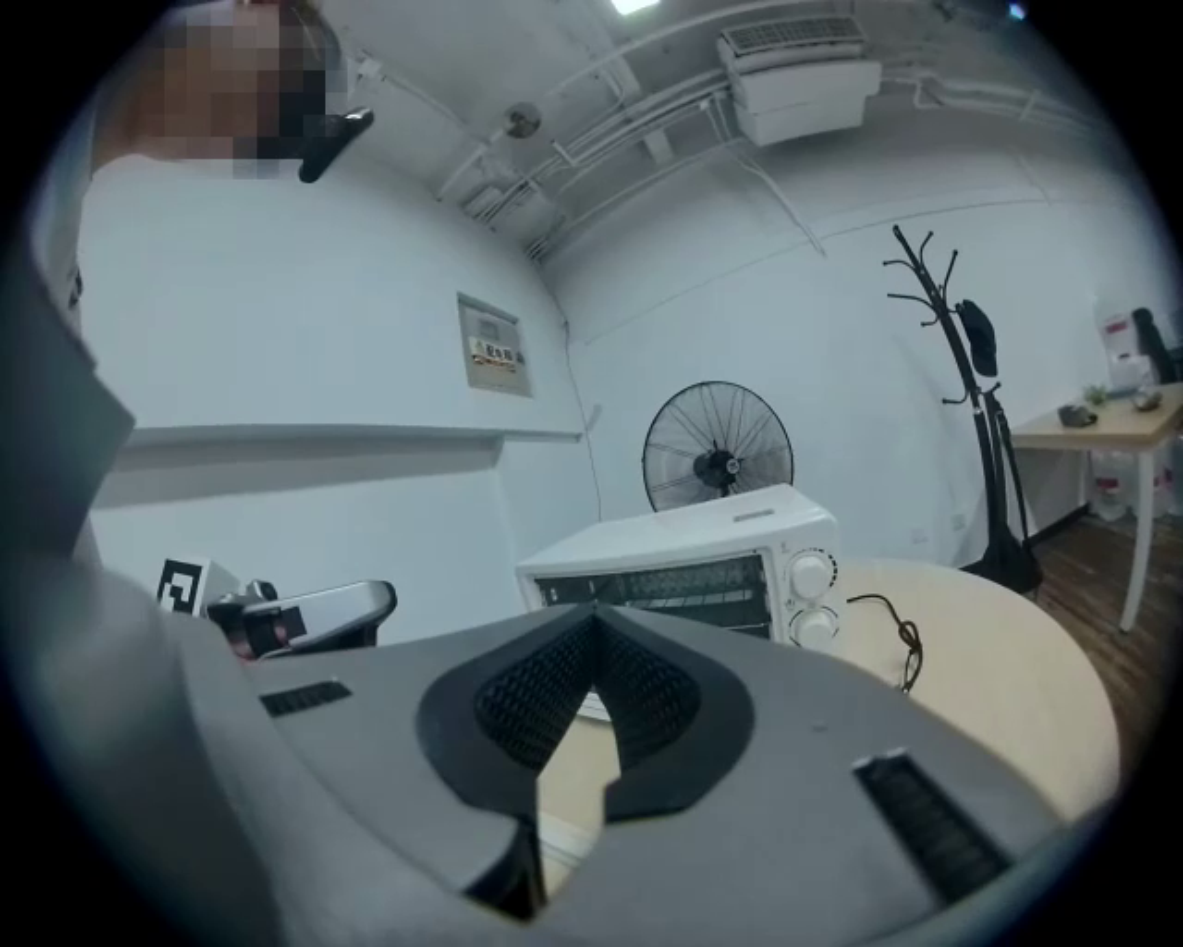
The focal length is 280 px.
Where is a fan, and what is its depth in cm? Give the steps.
Position in the image: (716, 442)
Edge pixels: (644, 455), (782, 425)
Size in pixels = √((782 - 644)² + (455 - 425)²) = 141 px
Real size ≈ 62.9 cm
Depth = focal length × real size / size in pixels = 280 × 62.9 / 141 = 124.9 cm
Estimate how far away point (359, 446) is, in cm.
86.0
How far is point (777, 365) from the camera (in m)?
1.298
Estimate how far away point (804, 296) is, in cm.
117.3
